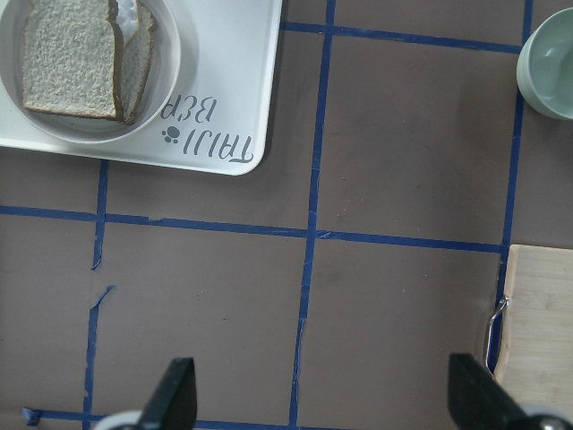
Lining my fingers up with the bread at column 72, row 36 takes a sideways move of 24 centimeters left.
The gripper-frame vertical offset from the gripper line to the bread at column 72, row 36 comes out to 21 centimeters up.
The approach-axis offset between the TCP and the bread at column 72, row 36 is 30 centimeters.
